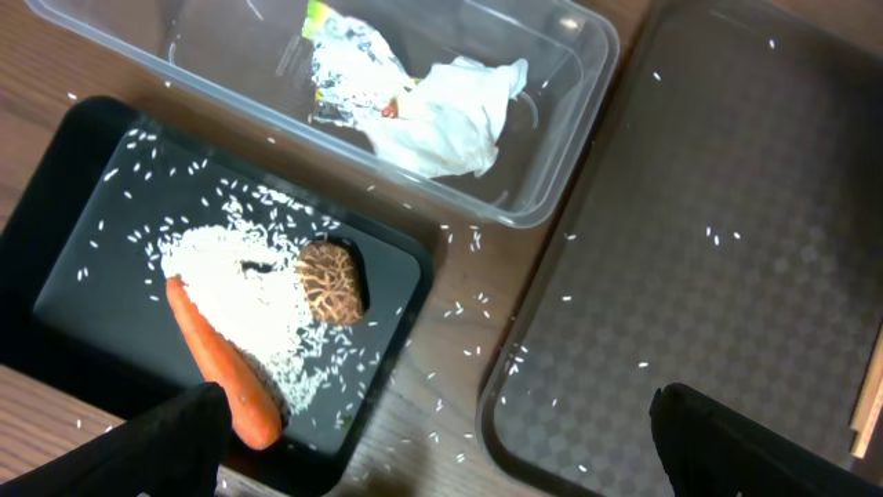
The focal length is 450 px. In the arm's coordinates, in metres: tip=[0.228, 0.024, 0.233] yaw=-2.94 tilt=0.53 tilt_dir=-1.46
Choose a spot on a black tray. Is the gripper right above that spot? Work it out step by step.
Black tray: pixel (93, 340)
Spot straight below the gripper: (426, 316)
Gap right in the image ≈ -0.248 m
Gap up in the image ≈ -0.020 m
Image right, in the arm's axes = (cos(yaw), sin(yaw)) = (cos(-2.94), sin(-2.94)) = (-0.980, -0.200)
Image up, in the arm's axes = (-sin(yaw), cos(yaw)) = (0.200, -0.980)
Move = gap right × image right + gap up × image up = -0.248 × (-0.980, -0.200) + (-0.020) × (0.200, -0.980) = (0.239, 0.069) m
Target = tip + move = (0.228, 0.024) + (0.239, 0.069) = (0.467, 0.093) m
Distance to move = √(0.239² + 0.069²) = 0.249 m
Lined up (within 0.02 m)? 0.249 ≥ 0.02, so no
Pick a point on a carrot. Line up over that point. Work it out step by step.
Carrot: pixel (225, 370)
Spot straight below the gripper: (426, 316)
Gap right in the image ≈ -0.140 m
Gap up in the image ≈ -0.037 m
Image right, in the arm's axes = (cos(yaw), sin(yaw)) = (cos(-2.94), sin(-2.94)) = (-0.980, -0.200)
Image up, in the arm's axes = (-sin(yaw), cos(yaw)) = (0.200, -0.980)
Move = gap right × image right + gap up × image up = -0.140 × (-0.980, -0.200) + (-0.037) × (0.200, -0.980) = (0.130, 0.064) m
Target = tip + move = (0.228, 0.024) + (0.130, 0.064) = (0.358, 0.088) m
Distance to move = √(0.130² + 0.064²) = 0.145 m
Lined up before moving (within 0.02 m)? 0.145 ≥ 0.02, so no
